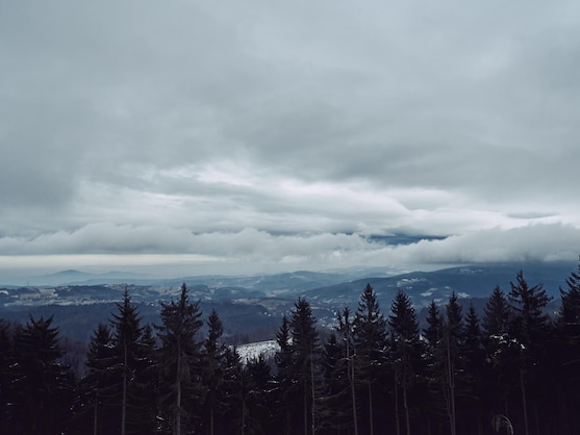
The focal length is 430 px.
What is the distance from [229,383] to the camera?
48.0m

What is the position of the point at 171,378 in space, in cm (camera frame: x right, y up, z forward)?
(-1040, -1410, 3715)

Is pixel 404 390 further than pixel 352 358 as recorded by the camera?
Yes

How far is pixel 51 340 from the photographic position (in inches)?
1649

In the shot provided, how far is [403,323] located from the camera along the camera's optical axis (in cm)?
4954

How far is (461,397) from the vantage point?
52.3 metres

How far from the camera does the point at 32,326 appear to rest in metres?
42.0

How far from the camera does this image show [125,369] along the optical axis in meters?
38.8

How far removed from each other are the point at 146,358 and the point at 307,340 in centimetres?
1726

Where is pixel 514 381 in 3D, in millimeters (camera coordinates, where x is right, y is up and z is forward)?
(24204, -17704, 46820)

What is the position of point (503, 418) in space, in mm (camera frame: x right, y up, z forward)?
(6034, -5712, 12290)

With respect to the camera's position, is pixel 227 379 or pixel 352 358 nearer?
pixel 352 358

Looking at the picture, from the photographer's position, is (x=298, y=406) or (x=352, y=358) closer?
(x=352, y=358)

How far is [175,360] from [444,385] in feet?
96.4

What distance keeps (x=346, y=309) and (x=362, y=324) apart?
23.2 feet

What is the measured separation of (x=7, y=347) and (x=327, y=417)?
35.6 m

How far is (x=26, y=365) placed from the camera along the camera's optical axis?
133ft

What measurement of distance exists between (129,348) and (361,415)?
1184 inches

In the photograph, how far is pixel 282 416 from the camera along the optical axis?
5135cm

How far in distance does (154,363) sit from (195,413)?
8.93m

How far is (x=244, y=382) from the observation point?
48.2 meters
